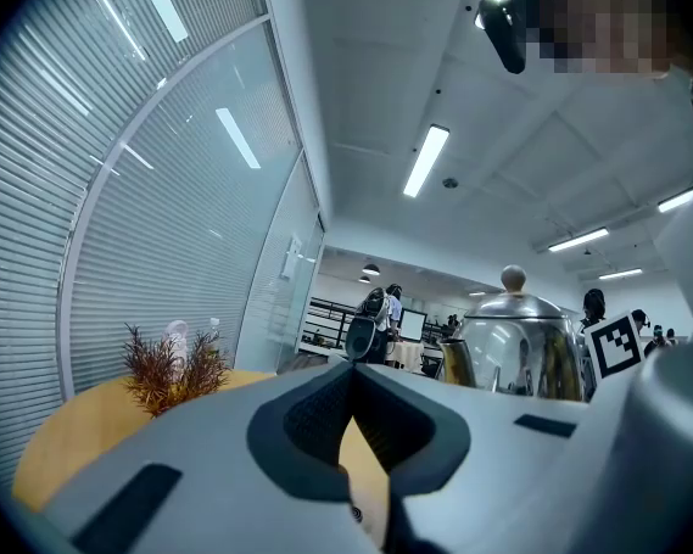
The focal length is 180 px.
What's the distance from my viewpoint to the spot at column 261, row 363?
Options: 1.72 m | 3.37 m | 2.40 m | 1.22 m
1.72 m
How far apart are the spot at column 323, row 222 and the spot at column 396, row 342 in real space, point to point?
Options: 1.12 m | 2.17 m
2.17 m
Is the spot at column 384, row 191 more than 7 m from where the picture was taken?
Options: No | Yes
No
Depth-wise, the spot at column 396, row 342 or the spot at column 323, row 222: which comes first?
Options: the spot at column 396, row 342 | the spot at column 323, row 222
the spot at column 396, row 342
